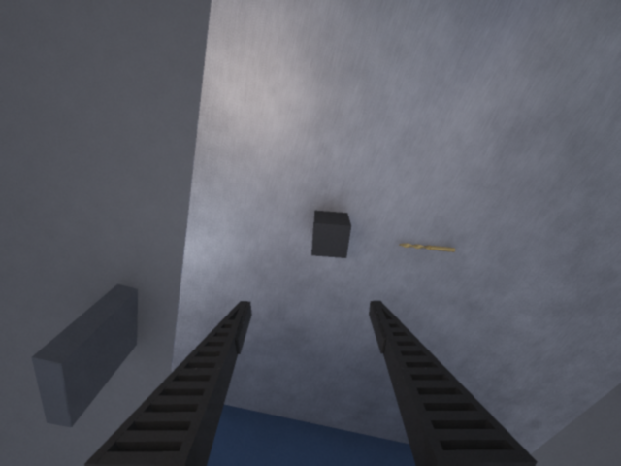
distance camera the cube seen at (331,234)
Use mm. It's 326 millimeters away.
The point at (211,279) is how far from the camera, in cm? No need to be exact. Close to 42 centimeters.
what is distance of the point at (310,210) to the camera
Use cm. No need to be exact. The point at (310,210) sits about 36 centimeters away.
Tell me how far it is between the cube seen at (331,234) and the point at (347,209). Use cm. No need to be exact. Close to 6 centimeters.
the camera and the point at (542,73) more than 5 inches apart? Yes
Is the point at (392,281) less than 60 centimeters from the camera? Yes
